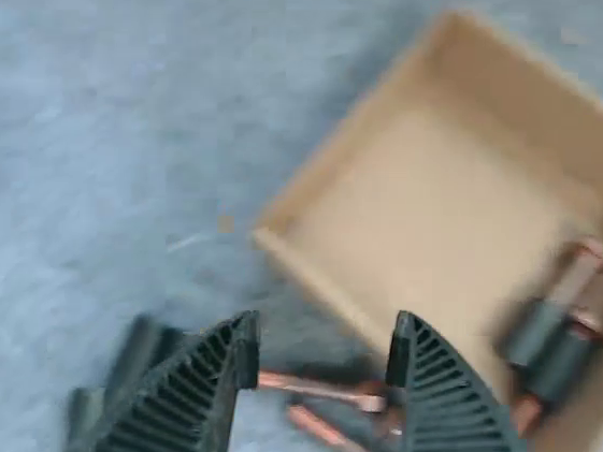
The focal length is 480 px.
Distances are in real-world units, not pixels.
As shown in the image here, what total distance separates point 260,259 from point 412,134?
10.5cm

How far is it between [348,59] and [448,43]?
0.186ft

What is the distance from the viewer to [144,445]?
79 mm

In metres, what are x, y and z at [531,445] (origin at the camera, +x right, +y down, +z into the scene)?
(0.102, 0.097, 0.214)

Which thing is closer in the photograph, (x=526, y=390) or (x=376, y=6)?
(x=526, y=390)

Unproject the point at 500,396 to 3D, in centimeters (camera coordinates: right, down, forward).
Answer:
(9.4, 8.1, 22.9)

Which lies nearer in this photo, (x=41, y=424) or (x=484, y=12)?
(x=41, y=424)

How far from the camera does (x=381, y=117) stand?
248 millimetres

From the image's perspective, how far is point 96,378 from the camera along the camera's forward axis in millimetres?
230

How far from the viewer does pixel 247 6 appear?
28.5 cm

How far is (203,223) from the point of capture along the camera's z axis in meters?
0.250

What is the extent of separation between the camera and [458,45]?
24.4 cm

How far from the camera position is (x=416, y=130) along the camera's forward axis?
26.2 centimetres

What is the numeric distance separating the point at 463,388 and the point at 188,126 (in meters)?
0.212

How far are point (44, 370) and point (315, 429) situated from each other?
13.2 cm

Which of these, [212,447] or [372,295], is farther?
[372,295]

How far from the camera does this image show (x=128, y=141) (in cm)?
26.2
